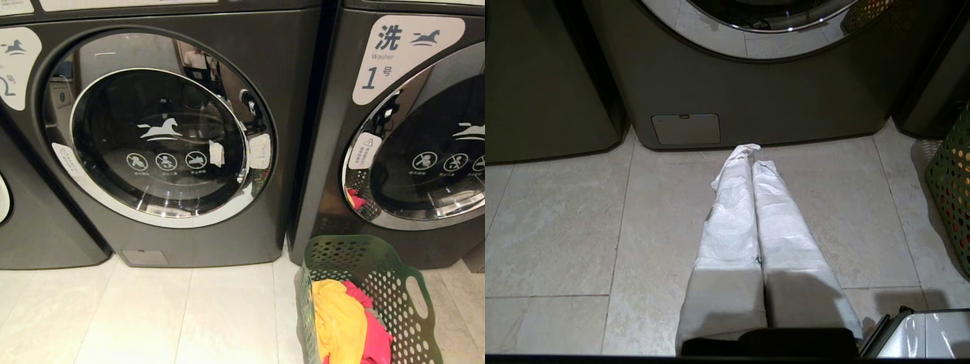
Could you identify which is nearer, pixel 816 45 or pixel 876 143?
pixel 816 45

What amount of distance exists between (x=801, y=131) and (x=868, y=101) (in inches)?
6.67

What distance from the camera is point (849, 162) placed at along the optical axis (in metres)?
0.868

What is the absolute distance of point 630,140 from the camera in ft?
3.027

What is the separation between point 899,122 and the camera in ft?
2.961

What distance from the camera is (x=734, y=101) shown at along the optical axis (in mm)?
738

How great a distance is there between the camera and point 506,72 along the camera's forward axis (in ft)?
2.129

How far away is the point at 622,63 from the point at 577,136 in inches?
11.04

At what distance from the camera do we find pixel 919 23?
0.619m

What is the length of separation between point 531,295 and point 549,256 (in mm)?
93

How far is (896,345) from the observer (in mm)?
413

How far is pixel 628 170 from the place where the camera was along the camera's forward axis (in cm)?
87.0

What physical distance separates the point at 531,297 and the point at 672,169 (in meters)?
0.438

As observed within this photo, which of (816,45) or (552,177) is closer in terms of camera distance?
(816,45)

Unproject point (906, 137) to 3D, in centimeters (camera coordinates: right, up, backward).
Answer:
(48.9, 12.3, -90.8)

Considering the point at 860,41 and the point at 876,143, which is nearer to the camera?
the point at 860,41

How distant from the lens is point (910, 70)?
725mm

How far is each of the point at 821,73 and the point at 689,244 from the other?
0.475m

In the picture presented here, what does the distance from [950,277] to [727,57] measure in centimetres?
65.8

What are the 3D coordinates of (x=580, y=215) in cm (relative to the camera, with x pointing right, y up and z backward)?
(-36.8, -8.2, -80.4)

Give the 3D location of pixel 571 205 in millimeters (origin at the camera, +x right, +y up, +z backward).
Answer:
(-398, -58, -818)
